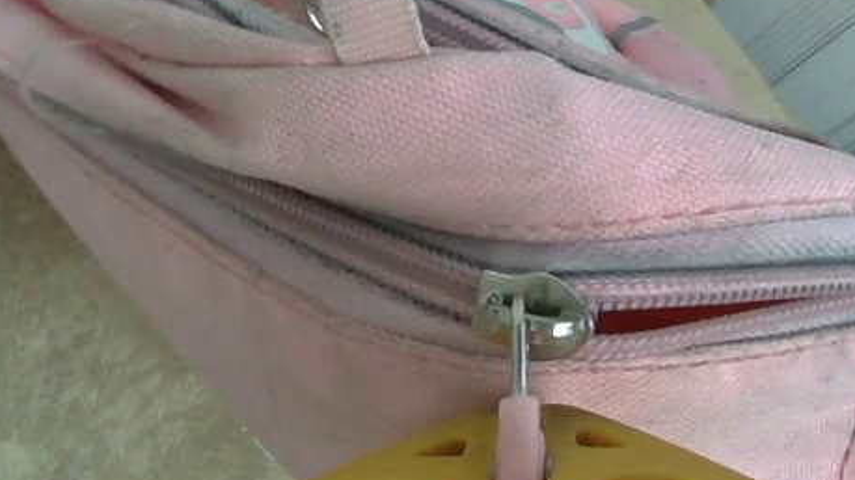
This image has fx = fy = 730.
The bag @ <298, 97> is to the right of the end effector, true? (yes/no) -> No.
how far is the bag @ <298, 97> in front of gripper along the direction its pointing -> 14 millimeters.
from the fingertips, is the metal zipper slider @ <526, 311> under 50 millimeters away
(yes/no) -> Yes.
